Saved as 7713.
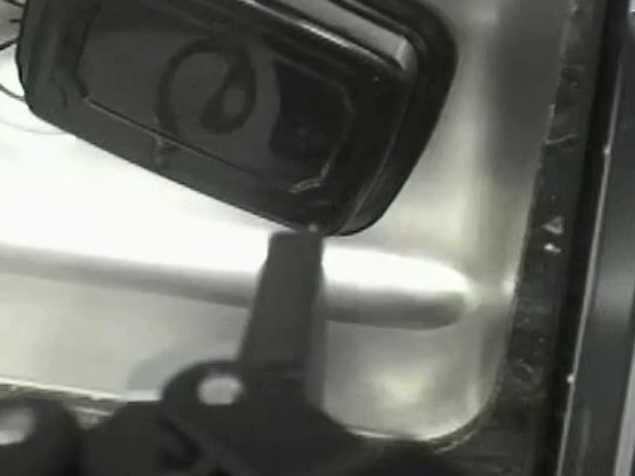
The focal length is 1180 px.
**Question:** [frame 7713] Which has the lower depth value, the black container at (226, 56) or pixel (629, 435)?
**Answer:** Pixel (629, 435).

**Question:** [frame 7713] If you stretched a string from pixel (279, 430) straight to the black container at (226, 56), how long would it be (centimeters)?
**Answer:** Approximately 49.5 cm.

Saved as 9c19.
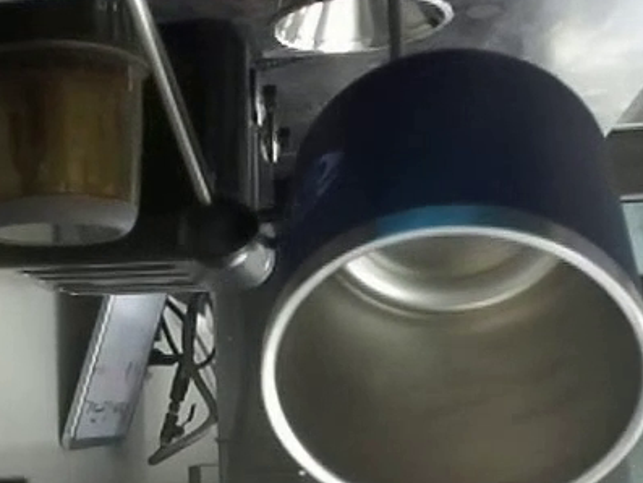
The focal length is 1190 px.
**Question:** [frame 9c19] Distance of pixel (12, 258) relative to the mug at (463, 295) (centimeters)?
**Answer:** Approximately 69.3 cm.

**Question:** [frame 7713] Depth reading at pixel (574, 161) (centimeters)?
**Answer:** Approximately 49.7 cm.

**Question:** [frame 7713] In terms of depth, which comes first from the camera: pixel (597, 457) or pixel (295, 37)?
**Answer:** Pixel (597, 457).

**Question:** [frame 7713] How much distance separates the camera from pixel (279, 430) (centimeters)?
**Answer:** Approximately 11.1 cm.

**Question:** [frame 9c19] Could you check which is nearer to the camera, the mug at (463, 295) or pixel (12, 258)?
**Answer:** The mug at (463, 295).

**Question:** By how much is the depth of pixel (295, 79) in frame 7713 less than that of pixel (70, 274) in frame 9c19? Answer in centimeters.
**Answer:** 45.9 cm.

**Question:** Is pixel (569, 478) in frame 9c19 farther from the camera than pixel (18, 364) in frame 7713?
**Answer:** No.

